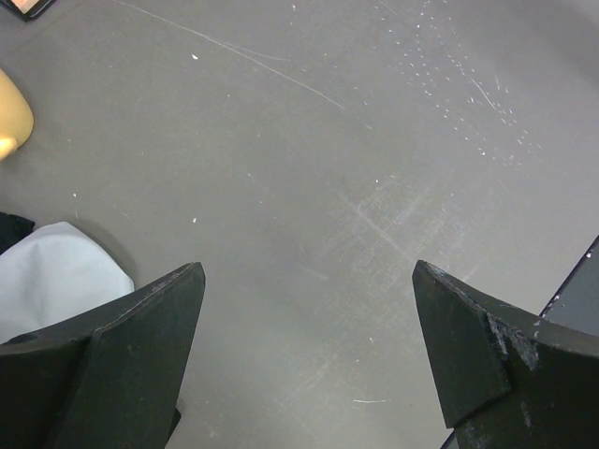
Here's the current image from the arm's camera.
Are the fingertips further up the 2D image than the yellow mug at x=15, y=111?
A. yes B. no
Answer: B.
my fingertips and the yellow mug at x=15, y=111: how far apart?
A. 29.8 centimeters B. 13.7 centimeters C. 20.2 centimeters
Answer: A.
